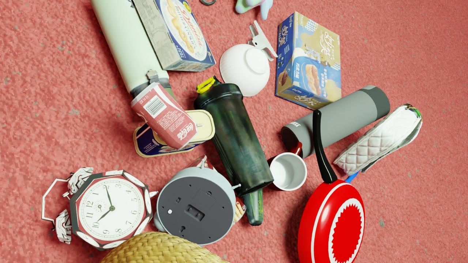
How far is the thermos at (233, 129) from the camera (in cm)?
61.6
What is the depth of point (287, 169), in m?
0.638
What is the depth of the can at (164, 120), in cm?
49.2
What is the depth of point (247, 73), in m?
0.695
